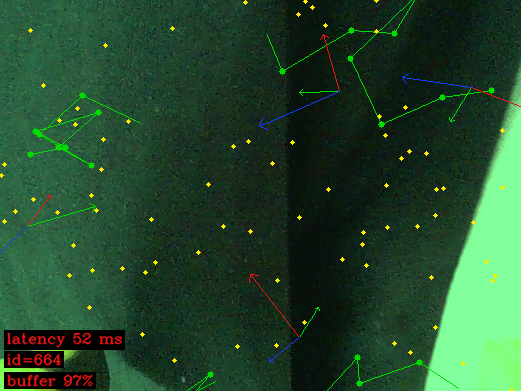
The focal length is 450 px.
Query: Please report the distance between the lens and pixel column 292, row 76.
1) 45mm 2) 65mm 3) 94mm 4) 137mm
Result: 3) 94mm
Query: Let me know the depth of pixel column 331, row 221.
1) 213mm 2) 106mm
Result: 2) 106mm
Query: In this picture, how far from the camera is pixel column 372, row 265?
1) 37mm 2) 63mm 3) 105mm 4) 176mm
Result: 3) 105mm
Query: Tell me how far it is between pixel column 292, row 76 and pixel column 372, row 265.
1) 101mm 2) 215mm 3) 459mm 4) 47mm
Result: 4) 47mm
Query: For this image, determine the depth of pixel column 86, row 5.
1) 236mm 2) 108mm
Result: 2) 108mm
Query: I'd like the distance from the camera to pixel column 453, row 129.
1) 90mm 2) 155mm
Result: 1) 90mm
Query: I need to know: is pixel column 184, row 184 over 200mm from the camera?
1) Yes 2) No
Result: 2) No
